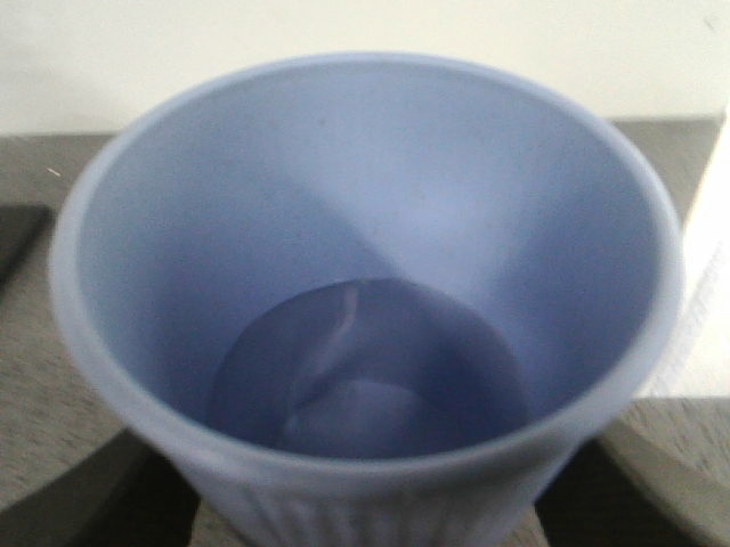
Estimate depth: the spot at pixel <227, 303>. 0.115 m
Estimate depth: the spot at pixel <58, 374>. 0.260 m
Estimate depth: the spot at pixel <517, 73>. 0.393 m
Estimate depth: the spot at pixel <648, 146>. 0.385 m
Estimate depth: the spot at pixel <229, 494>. 0.063 m
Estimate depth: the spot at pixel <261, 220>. 0.112 m
